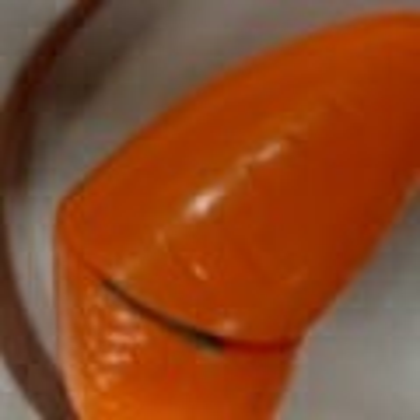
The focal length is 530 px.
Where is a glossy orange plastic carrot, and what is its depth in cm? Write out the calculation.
Location: (194, 267)
Edge pixels: (61, 217), (393, 217)
Span in the image = 393 − 61 = 332 px
Actual span ≈ 3.7 cm
Distance = focal length × actual span ÷ span in the image = 530 × 3.7 ÷ 332 = 5.9 cm
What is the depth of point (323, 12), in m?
0.076
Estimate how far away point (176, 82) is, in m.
0.082
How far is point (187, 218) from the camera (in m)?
0.054
